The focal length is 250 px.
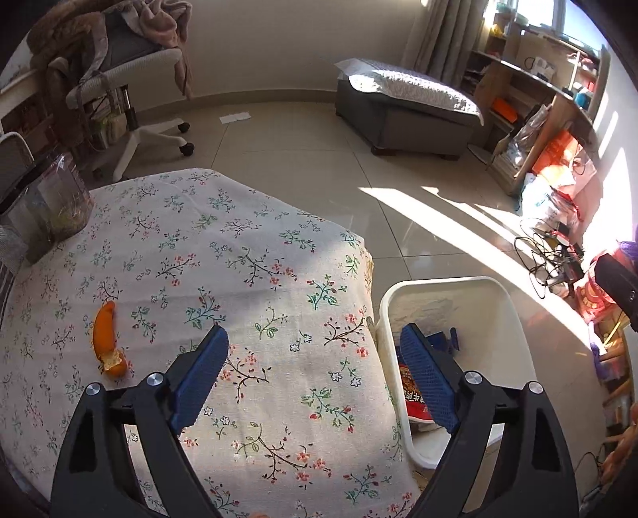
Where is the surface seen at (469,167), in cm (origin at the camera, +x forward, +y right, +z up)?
(109.5, 86.8, 53.7)

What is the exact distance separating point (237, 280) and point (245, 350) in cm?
8.1

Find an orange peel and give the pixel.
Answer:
(106, 341)

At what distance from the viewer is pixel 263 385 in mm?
197

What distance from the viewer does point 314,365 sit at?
21.0 centimetres

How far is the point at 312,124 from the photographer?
114.4 centimetres

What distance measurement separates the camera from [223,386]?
19.2 centimetres

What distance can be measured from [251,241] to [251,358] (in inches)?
5.88

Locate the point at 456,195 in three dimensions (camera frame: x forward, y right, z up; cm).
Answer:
(88.4, 60.1, 28.9)

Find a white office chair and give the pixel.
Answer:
(133,70)

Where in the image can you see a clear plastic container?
(44, 207)

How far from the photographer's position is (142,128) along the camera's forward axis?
0.788m

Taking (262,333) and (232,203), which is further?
(232,203)

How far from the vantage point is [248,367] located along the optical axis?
20.5 cm

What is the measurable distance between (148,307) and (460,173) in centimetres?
131.4

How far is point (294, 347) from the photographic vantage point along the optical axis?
219 mm

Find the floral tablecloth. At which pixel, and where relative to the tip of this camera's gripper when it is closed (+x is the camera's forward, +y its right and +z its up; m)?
(239,259), offset (0.151, -0.087, 0.040)

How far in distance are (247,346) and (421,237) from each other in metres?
0.651

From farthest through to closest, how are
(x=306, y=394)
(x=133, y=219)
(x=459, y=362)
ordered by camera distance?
(x=459, y=362), (x=133, y=219), (x=306, y=394)

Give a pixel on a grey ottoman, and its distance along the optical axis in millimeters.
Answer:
[403,108], 800 millimeters

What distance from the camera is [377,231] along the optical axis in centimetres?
70.3

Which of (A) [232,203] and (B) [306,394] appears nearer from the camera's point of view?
(B) [306,394]
